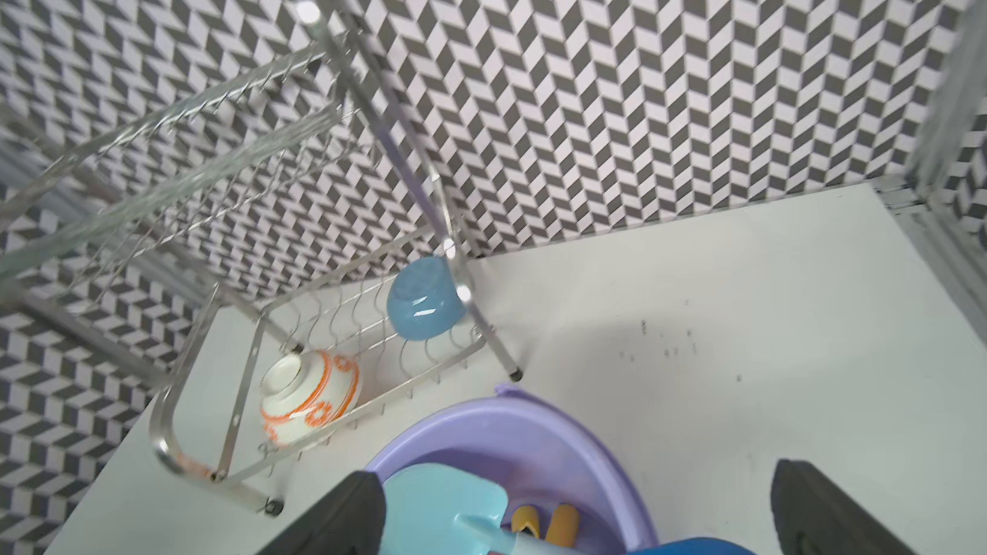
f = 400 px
The off-center distance of the pale-blue trowel seen at (436, 530) from the gripper centerline is 8.5 cm left.
Depth-wise, along the approach, the pale-blue trowel seen at (436, 530) lies in front of the fingers by 11.0 cm.
